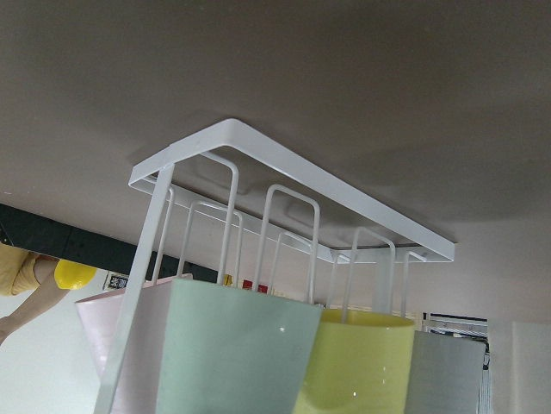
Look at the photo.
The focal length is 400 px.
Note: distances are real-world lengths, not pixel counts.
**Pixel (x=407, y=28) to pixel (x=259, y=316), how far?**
Roughly 119 mm

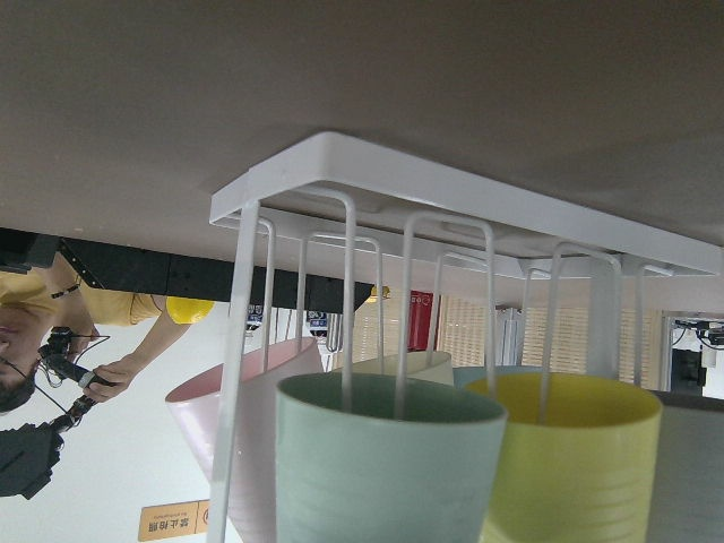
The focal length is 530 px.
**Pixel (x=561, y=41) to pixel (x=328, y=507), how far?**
Roughly 127 mm

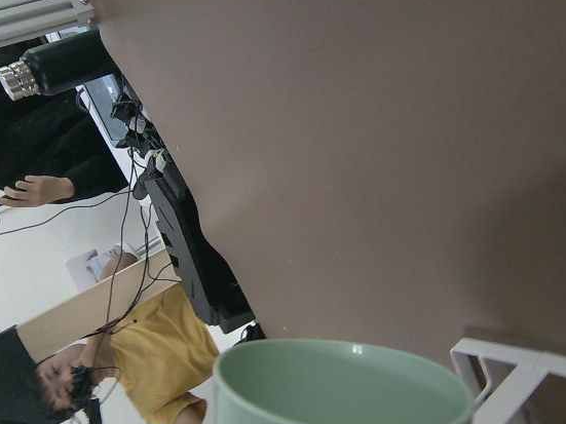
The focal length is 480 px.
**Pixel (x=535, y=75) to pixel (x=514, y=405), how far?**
Roughly 182 mm

